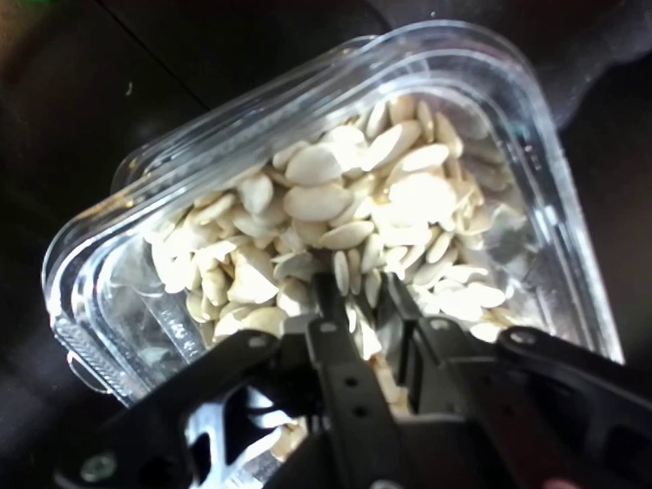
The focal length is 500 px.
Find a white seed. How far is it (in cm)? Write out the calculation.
Pixel: (315, 204)
Endpoints: (284, 207), (352, 199)
Apparent span = √((352 - 284)² + (207 - 199)²) = 68 px
Physical span ≈ 2.0 cm
Depth = focal length × physical span / apparent span = 500 × 2.0 / 68 = 14.7 cm
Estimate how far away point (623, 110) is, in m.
0.197
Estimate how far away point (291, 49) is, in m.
0.175
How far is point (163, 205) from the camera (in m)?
0.135
